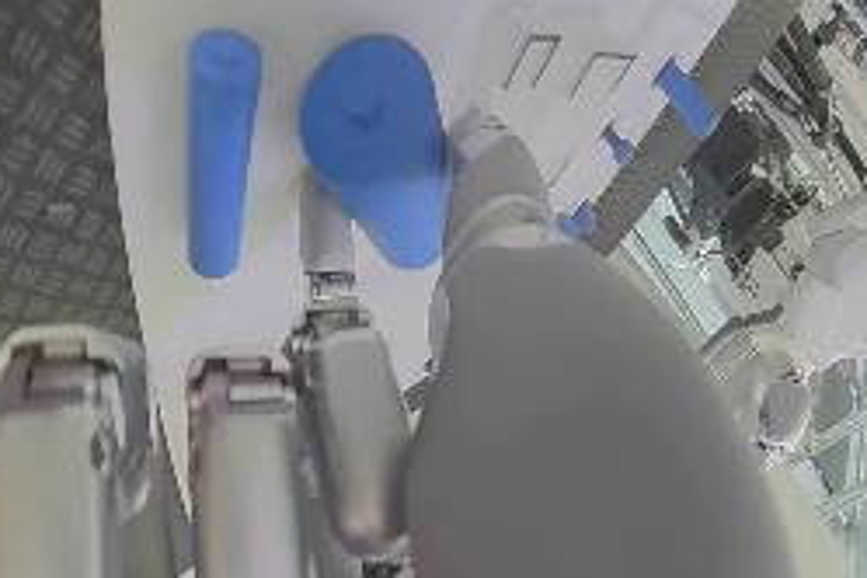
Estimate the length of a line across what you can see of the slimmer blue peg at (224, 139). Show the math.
Physical span ≈ 4.8 cm
Opposite edges: (224, 29), (224, 276)
Span in pixels = 276 - 29 = 247 px
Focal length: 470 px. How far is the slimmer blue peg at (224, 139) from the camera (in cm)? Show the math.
Distance = focal length * physical span / span in pixels = 470 * 4.8 / 247 = 9.1 cm
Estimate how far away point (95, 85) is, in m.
0.075
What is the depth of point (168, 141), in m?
0.094
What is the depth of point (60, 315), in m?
0.104
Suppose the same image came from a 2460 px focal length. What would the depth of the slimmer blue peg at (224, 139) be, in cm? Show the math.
Distance = focal length * physical span / span in pixels = 2460 * 4.8 / 247 = 47.8 cm
